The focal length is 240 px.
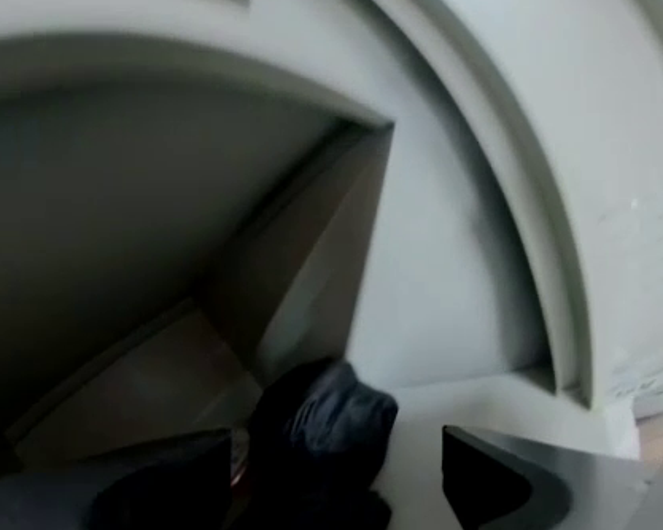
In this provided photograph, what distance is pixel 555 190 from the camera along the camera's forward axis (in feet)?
0.229

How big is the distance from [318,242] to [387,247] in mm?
54

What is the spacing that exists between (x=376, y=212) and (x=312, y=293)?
0.094 meters

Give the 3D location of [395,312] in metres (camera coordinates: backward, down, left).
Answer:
(-0.166, 0.033, -0.046)

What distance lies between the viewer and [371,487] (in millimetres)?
116

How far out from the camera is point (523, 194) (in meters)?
0.081

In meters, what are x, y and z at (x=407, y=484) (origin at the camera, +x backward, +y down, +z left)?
(-0.105, 0.133, -0.046)

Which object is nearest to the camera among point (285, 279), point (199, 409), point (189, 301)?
point (285, 279)

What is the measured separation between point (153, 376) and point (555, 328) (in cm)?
39.2

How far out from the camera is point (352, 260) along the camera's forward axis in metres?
0.172

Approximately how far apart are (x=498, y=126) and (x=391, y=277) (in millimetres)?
104

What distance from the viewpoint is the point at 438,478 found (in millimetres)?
98

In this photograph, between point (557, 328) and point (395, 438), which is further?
point (395, 438)

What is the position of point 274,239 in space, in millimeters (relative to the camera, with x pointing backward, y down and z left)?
(-203, -22, 48)

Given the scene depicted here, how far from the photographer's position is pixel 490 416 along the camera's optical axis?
0.372ft

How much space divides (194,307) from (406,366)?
30.5 cm

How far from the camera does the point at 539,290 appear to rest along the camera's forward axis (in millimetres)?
86

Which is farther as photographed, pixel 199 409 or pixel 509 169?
pixel 199 409

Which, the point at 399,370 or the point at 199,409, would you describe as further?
the point at 199,409

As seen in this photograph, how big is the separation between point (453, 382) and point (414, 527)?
110mm

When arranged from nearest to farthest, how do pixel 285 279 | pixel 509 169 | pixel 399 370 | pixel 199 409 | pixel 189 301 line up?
pixel 509 169 < pixel 399 370 < pixel 285 279 < pixel 199 409 < pixel 189 301

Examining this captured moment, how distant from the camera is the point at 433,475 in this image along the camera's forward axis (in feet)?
0.332

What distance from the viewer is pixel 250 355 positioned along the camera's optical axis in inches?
12.33
